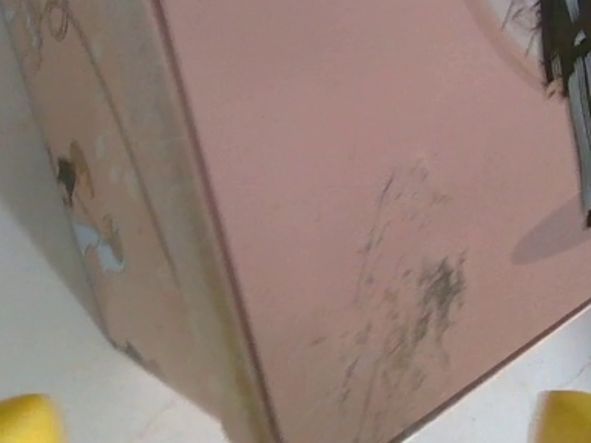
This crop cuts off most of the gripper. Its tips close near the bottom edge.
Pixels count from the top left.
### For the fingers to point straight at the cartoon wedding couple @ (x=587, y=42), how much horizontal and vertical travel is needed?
Right: 7.0 centimeters, up: 4.4 centimeters

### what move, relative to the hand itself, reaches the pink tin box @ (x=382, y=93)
Right: 1.6 centimeters, up: 4.2 centimeters, forward: 3.8 centimeters

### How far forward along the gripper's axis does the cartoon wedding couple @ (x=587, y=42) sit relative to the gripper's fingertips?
Approx. 7.6 centimeters

